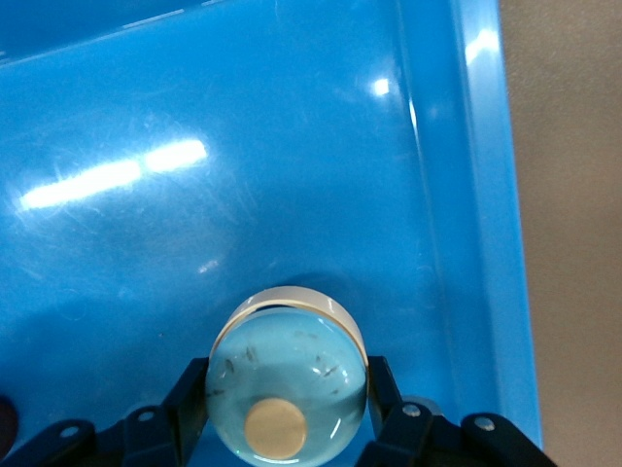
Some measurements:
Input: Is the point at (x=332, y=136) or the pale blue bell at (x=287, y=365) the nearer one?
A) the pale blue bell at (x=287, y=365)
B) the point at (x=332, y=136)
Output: A
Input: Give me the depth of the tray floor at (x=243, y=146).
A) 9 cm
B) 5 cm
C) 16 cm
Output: C
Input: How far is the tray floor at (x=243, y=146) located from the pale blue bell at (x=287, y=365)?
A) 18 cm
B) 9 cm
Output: B
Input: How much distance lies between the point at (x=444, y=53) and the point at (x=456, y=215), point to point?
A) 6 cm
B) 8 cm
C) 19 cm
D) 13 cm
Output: A
